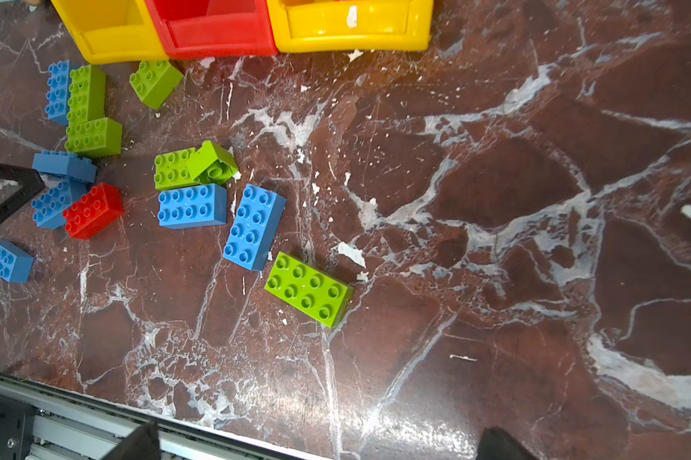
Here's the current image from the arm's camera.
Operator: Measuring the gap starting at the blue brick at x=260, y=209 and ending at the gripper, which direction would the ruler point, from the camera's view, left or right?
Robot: right
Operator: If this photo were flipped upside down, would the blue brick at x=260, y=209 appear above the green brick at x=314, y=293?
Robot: no
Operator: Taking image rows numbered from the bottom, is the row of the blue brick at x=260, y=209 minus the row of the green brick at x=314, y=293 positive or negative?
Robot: positive
